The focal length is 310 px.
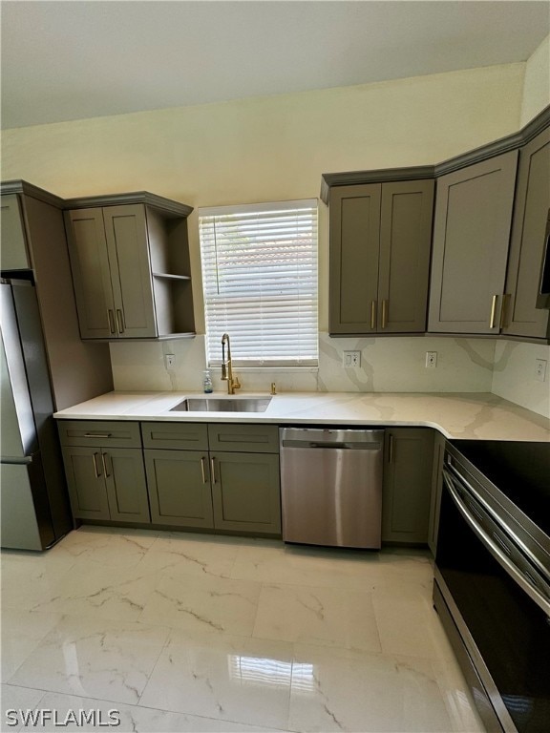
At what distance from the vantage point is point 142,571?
197 centimetres

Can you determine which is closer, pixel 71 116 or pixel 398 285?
pixel 398 285

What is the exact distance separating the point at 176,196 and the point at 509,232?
2272mm

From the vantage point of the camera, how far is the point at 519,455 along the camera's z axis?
1350 mm

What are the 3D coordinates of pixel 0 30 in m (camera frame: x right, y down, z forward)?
(-1.43, -1.76, 1.62)

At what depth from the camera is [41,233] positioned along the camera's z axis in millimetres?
2043

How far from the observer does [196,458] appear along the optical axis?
83.4 inches

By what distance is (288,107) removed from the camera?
2197mm

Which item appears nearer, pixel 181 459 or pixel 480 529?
pixel 480 529

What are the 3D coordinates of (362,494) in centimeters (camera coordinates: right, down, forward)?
(54, 80, 193)

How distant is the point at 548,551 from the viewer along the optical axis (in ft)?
2.72

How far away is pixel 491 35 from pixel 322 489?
2.80m

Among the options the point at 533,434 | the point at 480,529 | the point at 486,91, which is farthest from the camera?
the point at 486,91

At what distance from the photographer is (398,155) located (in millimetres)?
2156

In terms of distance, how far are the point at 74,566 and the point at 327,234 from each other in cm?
288

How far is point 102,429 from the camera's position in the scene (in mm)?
2186

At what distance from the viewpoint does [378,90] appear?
210cm

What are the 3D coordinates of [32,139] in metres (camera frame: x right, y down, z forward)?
(-1.97, -1.84, 2.52)

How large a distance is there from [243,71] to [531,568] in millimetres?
2831

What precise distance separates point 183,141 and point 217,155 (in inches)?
11.1

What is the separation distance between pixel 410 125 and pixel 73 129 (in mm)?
2563

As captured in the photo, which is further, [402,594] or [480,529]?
[402,594]

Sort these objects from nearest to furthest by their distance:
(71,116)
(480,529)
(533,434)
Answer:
(480,529)
(533,434)
(71,116)
